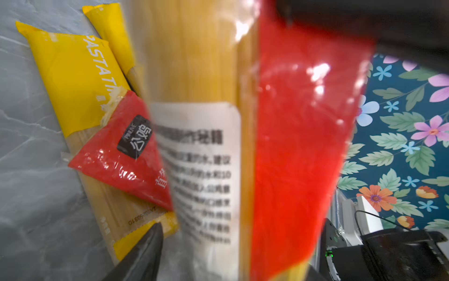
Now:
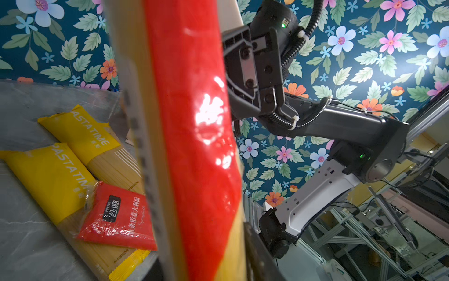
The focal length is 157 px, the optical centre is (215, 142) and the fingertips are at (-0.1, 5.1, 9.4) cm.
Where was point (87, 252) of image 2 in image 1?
[93, 193]
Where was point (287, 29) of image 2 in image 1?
out of view
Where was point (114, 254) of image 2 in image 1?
[132, 210]
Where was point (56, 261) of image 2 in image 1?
[54, 190]
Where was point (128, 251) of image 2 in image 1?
[156, 210]
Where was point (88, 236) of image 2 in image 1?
[87, 168]
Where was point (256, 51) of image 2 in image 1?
out of view
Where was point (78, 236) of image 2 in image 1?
[71, 164]
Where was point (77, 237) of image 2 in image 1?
[69, 165]
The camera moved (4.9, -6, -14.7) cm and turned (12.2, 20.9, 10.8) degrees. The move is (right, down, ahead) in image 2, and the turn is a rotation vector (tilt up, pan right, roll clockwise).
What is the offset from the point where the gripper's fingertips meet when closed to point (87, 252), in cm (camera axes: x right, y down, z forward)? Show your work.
Same point in image 1: (93, 193)
Lens distortion: small
Corrected for the turn = (93, 193) rotated by (-12.2, -20.9, -10.8) degrees = (-54, 325)
Parallax in x = -54 - 87 = -141 px
Pixels from centre = -54 - 215 = -269 px
Depth = (focal length · move right - pixels from centre · move ahead) / parallax = (157 · 4.9 - (-269) · (-14.7)) / (-141) = (769.3 - 3954.3) / (-141) = -3185 / (-141) = 22.6 cm
Right of the camera ≈ -18.4 cm
Down from the camera ≈ 14.9 cm
From the fingertips = (right, down, depth) - fingertips = (-18.4, 14.9, 22.6) - (-0.1, 5.1, 9.4) = (-18.3, 9.8, 13.2) cm
Between the fingers? no
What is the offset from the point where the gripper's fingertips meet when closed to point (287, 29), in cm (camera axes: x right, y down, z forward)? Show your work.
Same point in image 1: out of view, so can't triangulate
Depth by eye ≈ 19.4 cm
Right of the camera ≈ 8.9 cm
Down from the camera ≈ -13.1 cm
From the fingertips = (right, down, depth) - fingertips = (8.9, -13.1, 19.4) - (-0.1, 5.1, 9.4) = (9.0, -18.2, 10.0) cm
Between the fingers? no
